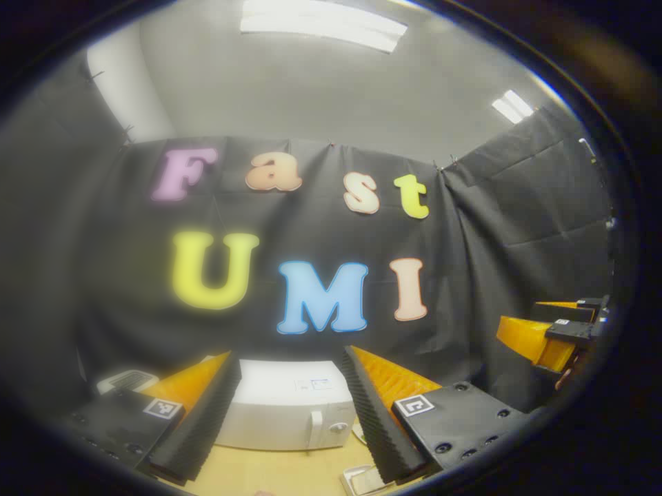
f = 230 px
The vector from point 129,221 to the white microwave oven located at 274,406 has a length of 96.6 cm.
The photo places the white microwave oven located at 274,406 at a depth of 35.0 cm.
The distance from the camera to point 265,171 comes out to 94.7 cm.
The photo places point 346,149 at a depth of 114.3 cm.
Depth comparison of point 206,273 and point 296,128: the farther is point 296,128.
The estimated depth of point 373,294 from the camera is 86.5 cm.
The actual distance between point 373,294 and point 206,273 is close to 65.6 cm.
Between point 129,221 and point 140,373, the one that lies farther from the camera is point 129,221.
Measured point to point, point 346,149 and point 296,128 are 144.2 cm apart.
